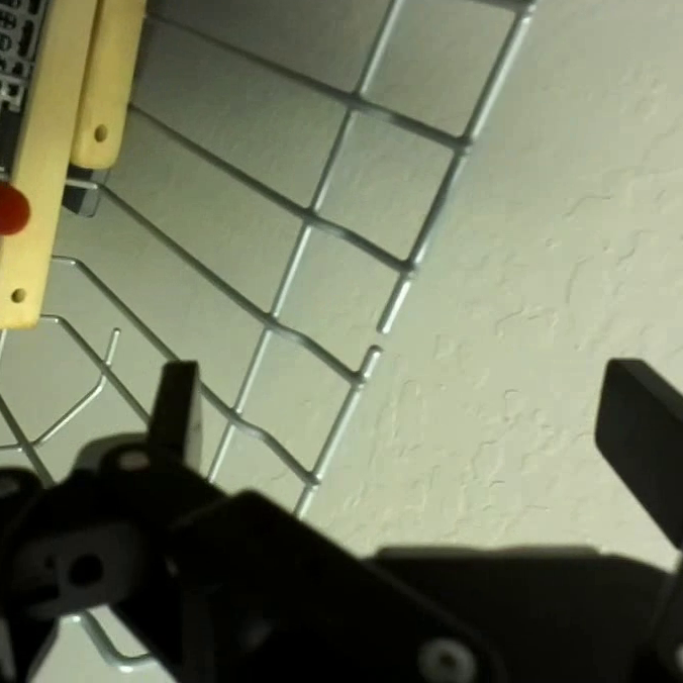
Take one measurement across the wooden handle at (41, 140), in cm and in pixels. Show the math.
True span: about 2.1 cm
Edge pixels: (20, 136), (71, 146)
Span in the image = sqrt((71 - 20)^2 + (146 - 136)^2) = 52 px
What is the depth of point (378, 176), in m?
0.40
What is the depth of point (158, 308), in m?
0.51
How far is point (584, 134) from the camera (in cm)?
32.7
